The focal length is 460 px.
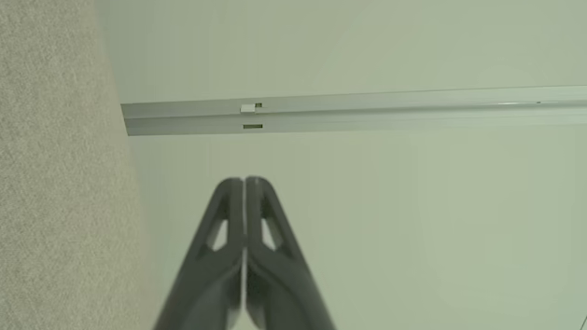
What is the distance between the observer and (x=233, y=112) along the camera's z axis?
2.555 ft

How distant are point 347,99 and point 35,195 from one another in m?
0.590

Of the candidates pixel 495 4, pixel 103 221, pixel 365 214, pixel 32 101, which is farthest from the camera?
pixel 365 214

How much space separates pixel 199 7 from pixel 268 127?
0.231 meters

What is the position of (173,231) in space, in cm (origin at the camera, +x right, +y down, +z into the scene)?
(-24.2, 13.6, 90.1)

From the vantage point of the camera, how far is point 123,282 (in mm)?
396

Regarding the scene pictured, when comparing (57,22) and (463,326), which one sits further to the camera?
(463,326)

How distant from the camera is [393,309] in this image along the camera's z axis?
40.52 inches

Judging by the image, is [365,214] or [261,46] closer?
[261,46]

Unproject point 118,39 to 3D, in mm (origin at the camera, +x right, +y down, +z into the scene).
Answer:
(-274, -200, 692)

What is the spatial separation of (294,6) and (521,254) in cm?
68.7

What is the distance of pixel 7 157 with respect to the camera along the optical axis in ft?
0.730

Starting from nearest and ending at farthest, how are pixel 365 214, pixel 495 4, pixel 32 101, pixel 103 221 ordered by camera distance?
pixel 32 101 → pixel 103 221 → pixel 495 4 → pixel 365 214

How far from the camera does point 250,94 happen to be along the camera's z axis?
29.72 inches

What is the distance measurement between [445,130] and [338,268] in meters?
0.349

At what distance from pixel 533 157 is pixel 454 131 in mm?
158

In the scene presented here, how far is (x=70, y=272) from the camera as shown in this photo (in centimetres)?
29.2

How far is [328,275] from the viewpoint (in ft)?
3.181

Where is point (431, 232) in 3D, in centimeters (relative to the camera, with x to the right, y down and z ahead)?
(26.8, 13.3, 93.4)

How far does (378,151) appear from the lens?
32.80 inches

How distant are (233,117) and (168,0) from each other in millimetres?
222

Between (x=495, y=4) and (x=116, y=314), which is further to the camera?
(x=495, y=4)

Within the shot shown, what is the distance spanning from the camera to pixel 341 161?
0.841 meters
